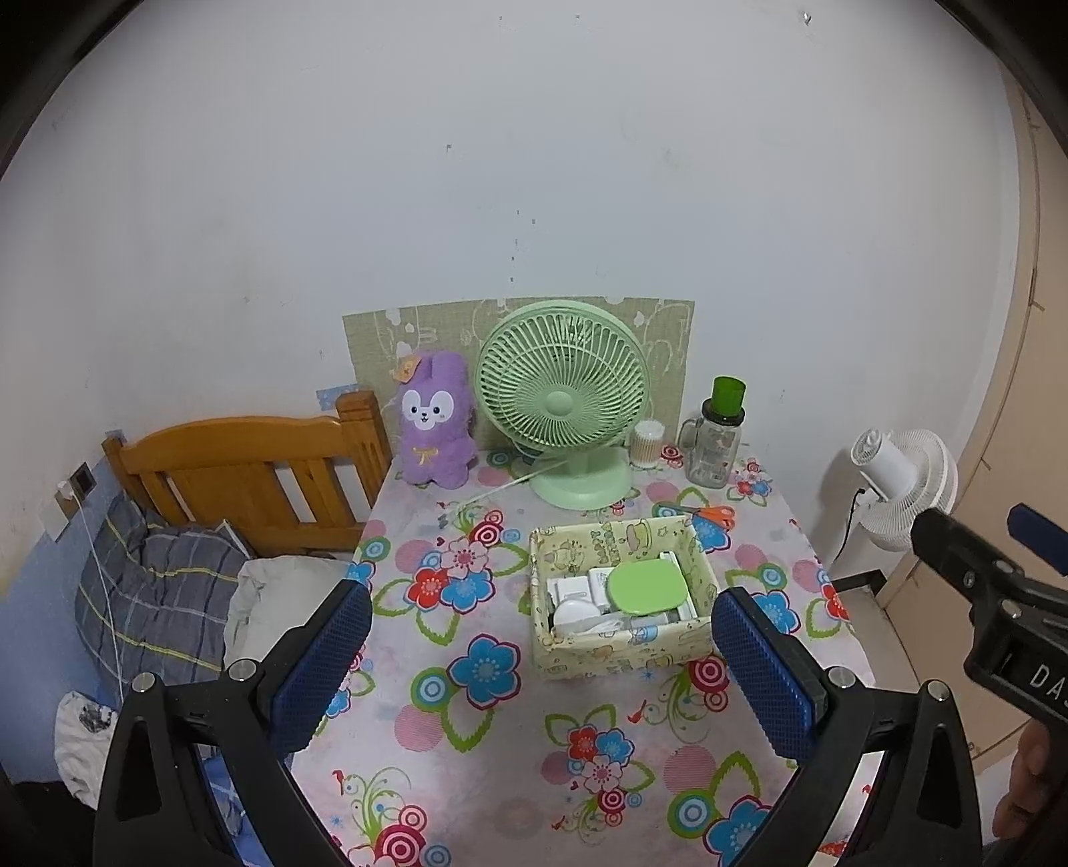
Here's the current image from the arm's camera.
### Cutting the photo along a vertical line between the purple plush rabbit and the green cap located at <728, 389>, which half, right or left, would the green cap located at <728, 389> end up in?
right

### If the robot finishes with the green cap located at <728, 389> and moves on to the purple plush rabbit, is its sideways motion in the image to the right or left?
left

